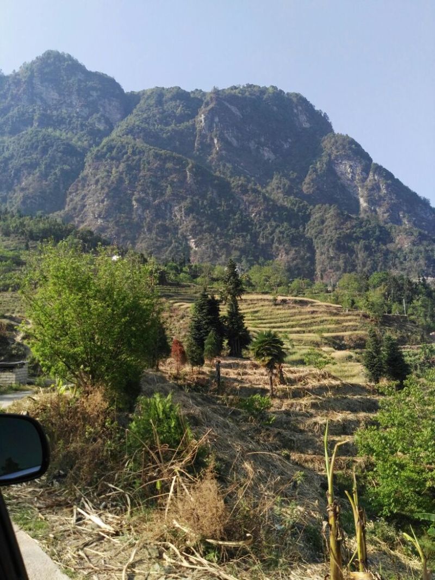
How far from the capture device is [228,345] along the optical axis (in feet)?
124

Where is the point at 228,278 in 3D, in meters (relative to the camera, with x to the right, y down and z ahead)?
(1.29, -1.45, 48.75)

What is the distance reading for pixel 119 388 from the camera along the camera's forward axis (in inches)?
413

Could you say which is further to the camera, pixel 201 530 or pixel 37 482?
pixel 37 482

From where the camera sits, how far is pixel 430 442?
14273 millimetres

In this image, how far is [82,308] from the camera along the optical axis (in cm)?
1020

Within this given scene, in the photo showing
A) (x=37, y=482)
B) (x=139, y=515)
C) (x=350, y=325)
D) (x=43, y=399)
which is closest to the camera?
(x=139, y=515)

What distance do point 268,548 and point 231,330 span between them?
3224 centimetres

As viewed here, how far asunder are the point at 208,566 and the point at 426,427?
45.6 ft

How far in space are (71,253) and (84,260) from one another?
445 millimetres

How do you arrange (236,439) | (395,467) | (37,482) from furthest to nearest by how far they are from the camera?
(395,467), (236,439), (37,482)

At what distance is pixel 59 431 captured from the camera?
22.3 ft

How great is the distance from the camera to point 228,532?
456 cm

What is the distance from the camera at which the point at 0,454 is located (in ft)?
5.91

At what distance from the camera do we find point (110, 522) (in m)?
4.92

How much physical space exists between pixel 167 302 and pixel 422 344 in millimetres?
35176

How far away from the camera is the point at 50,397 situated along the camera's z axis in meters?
7.70

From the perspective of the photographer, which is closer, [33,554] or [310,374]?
[33,554]

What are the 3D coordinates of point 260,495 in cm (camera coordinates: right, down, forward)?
(65, 310, 605)

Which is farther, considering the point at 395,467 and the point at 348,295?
the point at 348,295

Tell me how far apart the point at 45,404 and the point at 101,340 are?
9.63ft

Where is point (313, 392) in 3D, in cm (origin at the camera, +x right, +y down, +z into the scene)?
(620, 664, 2594)

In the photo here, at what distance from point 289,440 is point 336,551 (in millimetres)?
16615
